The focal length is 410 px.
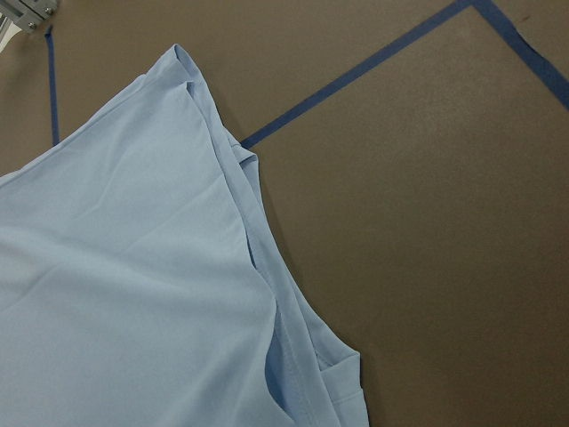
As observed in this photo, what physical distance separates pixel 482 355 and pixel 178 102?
0.312m

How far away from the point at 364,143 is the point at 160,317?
0.627 feet

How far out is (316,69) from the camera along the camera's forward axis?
31.5 centimetres

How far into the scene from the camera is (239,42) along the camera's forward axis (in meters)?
0.367

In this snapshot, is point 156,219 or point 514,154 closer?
point 514,154

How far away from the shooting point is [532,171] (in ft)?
0.725

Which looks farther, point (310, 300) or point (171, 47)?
point (171, 47)

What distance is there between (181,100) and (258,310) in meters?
0.212

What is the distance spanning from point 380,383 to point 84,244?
0.284m

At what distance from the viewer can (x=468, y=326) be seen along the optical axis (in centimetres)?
21.1

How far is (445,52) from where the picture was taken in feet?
0.879

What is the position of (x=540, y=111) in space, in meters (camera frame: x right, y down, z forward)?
(0.142, -0.056, 0.229)

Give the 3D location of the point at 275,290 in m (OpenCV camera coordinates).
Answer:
(-0.007, 0.051, 0.267)

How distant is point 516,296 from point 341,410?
109 millimetres

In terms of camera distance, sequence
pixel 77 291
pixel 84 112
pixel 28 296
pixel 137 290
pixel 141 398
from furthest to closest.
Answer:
pixel 84 112 → pixel 28 296 → pixel 77 291 → pixel 137 290 → pixel 141 398

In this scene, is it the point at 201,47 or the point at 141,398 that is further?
the point at 201,47

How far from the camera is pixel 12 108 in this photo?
20.77 inches

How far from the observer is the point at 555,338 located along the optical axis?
193 millimetres

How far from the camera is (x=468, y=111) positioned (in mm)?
248

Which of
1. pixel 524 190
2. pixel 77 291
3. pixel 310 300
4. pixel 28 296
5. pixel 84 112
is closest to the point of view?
pixel 524 190

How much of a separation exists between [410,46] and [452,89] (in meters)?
0.048

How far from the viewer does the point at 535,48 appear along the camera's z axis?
0.242 meters

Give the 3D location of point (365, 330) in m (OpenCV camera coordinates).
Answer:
(0.046, 0.067, 0.234)
